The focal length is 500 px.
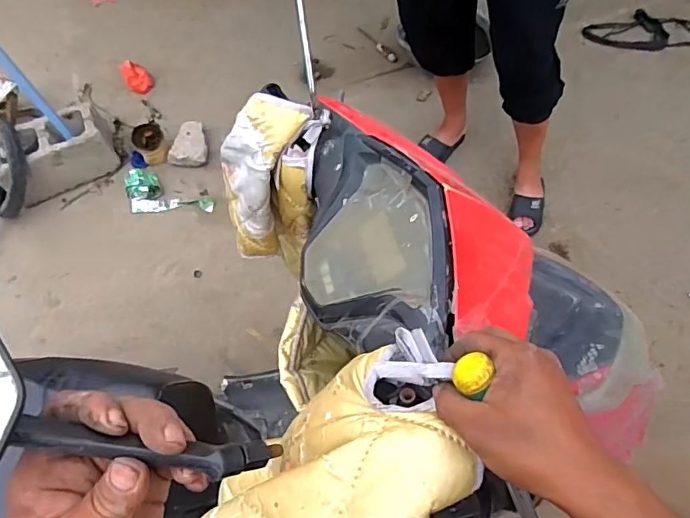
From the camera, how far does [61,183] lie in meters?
1.533

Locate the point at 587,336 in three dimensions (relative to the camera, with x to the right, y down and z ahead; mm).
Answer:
(309, 100, 640)

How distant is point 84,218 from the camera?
1545 millimetres

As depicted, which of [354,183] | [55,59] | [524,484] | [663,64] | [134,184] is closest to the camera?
[524,484]

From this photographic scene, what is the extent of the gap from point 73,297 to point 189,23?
1.012 metres

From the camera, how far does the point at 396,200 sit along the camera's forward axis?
1.623ft

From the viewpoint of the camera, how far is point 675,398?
1.099m

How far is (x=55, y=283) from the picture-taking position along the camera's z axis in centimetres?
147.4

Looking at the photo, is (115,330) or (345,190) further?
(115,330)

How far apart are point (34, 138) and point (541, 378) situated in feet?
5.269

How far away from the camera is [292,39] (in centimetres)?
165.1

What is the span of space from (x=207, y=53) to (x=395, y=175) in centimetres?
146.2

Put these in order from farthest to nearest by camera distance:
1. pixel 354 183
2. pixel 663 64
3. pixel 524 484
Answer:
pixel 663 64, pixel 354 183, pixel 524 484

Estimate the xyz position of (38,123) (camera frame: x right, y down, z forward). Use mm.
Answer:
(-899, -398, 1496)

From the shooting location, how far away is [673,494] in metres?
0.945

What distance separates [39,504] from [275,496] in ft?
0.561

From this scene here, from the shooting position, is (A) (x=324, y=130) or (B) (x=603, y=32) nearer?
(A) (x=324, y=130)

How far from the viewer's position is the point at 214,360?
51.13 inches

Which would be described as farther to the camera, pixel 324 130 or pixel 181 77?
pixel 181 77

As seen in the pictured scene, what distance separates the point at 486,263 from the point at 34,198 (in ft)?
4.911

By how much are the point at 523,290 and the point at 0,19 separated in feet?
6.806

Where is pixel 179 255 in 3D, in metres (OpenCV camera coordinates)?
(-0.490, -0.009, 1.488)

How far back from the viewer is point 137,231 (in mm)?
1529
